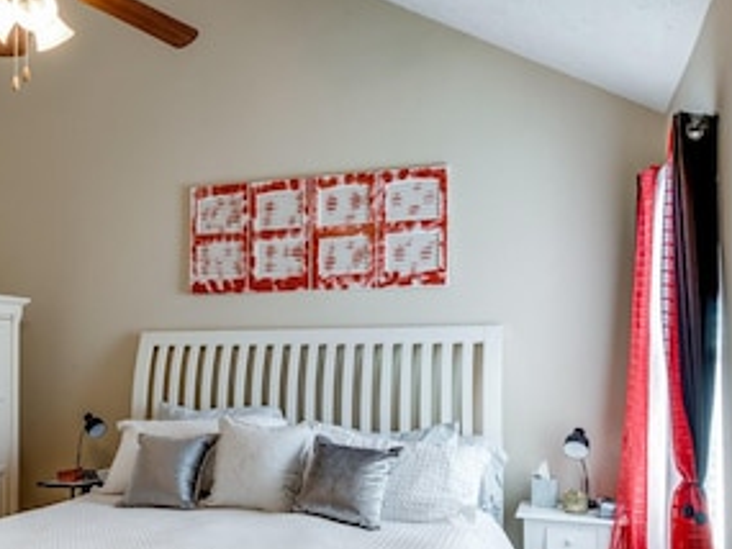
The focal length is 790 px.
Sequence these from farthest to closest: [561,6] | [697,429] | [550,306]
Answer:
1. [550,306]
2. [561,6]
3. [697,429]

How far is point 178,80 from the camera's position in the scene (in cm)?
448

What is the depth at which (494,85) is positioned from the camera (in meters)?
4.05

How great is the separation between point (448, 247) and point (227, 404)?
1416 mm

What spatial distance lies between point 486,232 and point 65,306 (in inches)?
97.9

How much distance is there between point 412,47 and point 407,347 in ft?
5.01

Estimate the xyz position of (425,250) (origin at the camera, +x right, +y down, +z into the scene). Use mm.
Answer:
(281, -111, 4035)

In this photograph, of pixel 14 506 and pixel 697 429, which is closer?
pixel 697 429

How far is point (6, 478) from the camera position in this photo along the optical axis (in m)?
4.18

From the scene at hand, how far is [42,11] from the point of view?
2.36m

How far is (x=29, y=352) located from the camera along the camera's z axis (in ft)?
15.1

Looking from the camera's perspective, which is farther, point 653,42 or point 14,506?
point 14,506

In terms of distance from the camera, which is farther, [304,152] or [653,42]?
[304,152]

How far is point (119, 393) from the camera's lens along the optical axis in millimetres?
4434

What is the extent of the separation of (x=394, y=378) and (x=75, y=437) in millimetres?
1991

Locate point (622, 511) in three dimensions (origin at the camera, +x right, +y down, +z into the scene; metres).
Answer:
(1.09, 1.03, 3.44)

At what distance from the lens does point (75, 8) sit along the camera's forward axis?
471 cm

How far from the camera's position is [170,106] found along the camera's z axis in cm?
449

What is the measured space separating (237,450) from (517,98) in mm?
2168

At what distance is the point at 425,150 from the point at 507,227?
571 mm

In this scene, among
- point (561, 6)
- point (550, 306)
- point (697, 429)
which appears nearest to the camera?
point (697, 429)

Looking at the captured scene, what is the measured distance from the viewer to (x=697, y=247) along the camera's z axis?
2.60 m

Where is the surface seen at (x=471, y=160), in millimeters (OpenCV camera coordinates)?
(502, -553, 4042)
